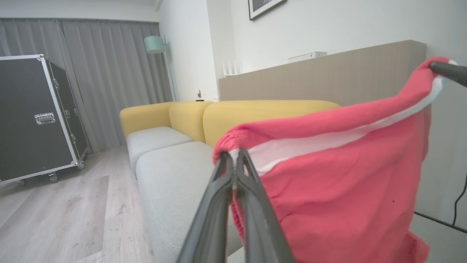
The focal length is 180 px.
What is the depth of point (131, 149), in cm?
167.6
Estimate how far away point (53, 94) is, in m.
1.709
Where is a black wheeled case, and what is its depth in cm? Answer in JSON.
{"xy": [39, 151], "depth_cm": 171.4}
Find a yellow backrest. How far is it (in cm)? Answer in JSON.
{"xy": [232, 112], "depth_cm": 120.2}
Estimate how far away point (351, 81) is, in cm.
80.9
